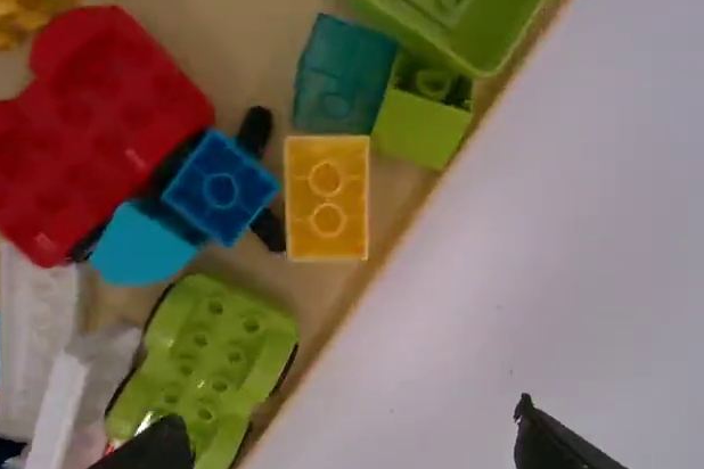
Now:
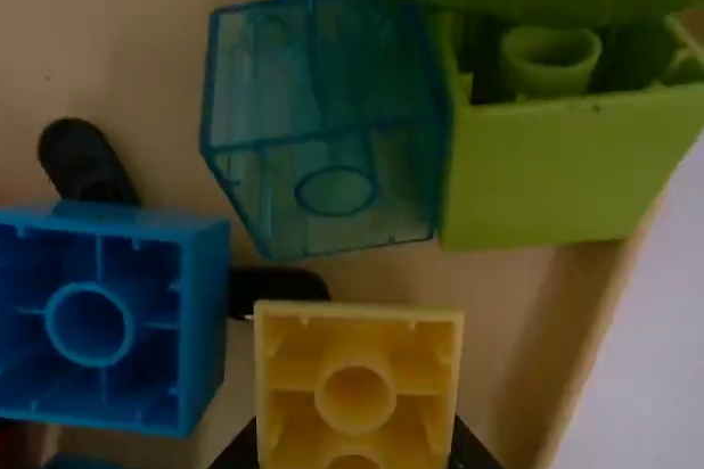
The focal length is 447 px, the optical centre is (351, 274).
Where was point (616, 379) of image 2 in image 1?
[437, 242]
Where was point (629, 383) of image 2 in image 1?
[442, 246]
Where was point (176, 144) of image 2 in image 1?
[276, 61]
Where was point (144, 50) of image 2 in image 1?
[277, 15]
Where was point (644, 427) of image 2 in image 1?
[443, 271]
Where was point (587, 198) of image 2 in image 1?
[433, 137]
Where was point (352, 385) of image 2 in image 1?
[323, 184]
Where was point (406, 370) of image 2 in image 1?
[347, 183]
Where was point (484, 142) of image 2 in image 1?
[400, 100]
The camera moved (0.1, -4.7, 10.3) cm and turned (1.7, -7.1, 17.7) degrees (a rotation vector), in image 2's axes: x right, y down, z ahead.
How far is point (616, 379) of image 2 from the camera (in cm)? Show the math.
Same point in image 1: (437, 242)
Lens distortion: small
Corrected for the turn = (437, 242) rotated by (-1.7, 7.1, -17.7) degrees = (483, 220)
Shift in y = 220 − 379 = -159 px
Pixels from centre = 220 − 274 = -54 px
Depth = (focal length × move down − pixels from centre × move ahead) / shift = (447 × (-4.7) − (-54) × 10.3) / (-159) = (-2100.9 − (-556.2)) / (-159) = -1544.7 / (-159) = 9.7 cm
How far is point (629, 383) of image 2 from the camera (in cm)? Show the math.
Same point in image 1: (442, 246)
Lens distortion: small
Corrected for the turn = (442, 246) rotated by (-1.7, 7.1, -17.7) degrees = (489, 223)
Shift in y = 223 − 383 = -160 px
Pixels from centre = 223 − 274 = -51 px
Depth = (focal length × move down − pixels from centre × move ahead) / shift = (447 × (-4.7) − (-51) × 10.3) / (-160) = (-2100.9 − (-525.3)) / (-160) = -1575.6 / (-160) = 9.8 cm
